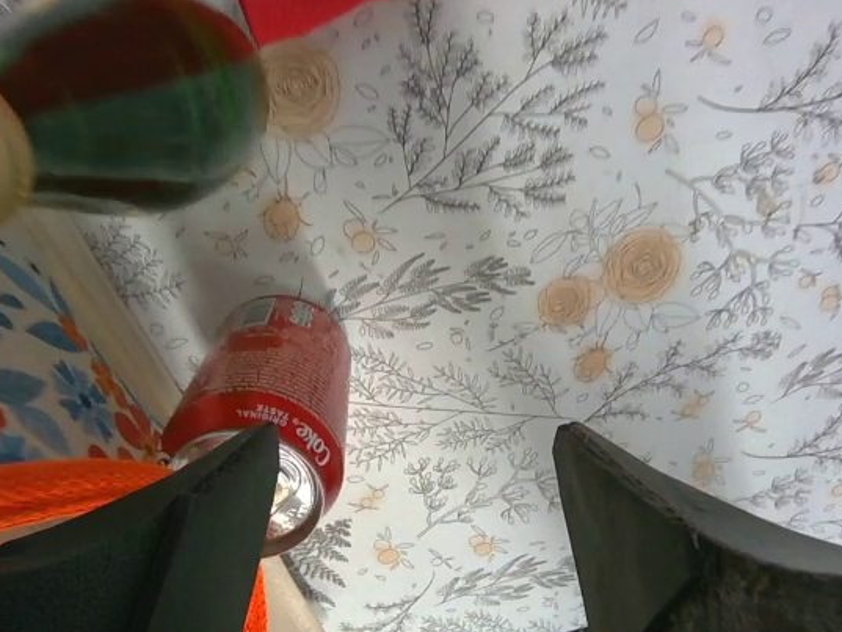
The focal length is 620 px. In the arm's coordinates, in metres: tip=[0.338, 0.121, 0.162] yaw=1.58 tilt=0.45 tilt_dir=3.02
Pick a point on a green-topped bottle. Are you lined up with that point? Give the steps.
Green-topped bottle: at (116, 96)
Where the gripper would land: (398, 260)
Offset right in the image ~ -0.066 m
Offset up in the image ~ 0.077 m
Image right, in the arm's axes = (cos(yaw), sin(yaw)) = (cos(1.58), sin(1.58)) = (-0.009, 1.000)
Image up, in the arm's axes = (-sin(yaw), cos(yaw)) = (-1.000, -0.009)
Move = offset right * image right + offset up * image up = -0.066 * (-0.009, 1.000) + 0.077 * (-1.000, -0.009) = (-0.076, -0.067) m
New position = tip + move = (0.338, 0.121) + (-0.076, -0.067) = (0.262, 0.054) m
Length of the move = sqrt((-0.076)**2 + (-0.067)**2) = 0.101 m
Lined up (within 0.02 m)? 0.101 >= 0.02, so no
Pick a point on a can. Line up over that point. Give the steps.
Can: at (279, 363)
Where the gripper would land: (398, 260)
Offset right in the image ~ -0.046 m
Offset up in the image ~ -0.017 m
Image right, in the arm's axes = (cos(yaw), sin(yaw)) = (cos(1.58), sin(1.58)) = (-0.009, 1.000)
Image up, in the arm's axes = (-sin(yaw), cos(yaw)) = (-1.000, -0.009)
Move = offset right * image right + offset up * image up = -0.046 * (-0.009, 1.000) + (-0.017) * (-1.000, -0.009) = (0.017, -0.046) m
New position = tip + move = (0.338, 0.121) + (0.017, -0.046) = (0.355, 0.075) m
Length of the move = sqrt(0.017**2 + (-0.046)**2) = 0.049 m
Lined up before moving (within 0.02 m)? 0.049 >= 0.02, so no
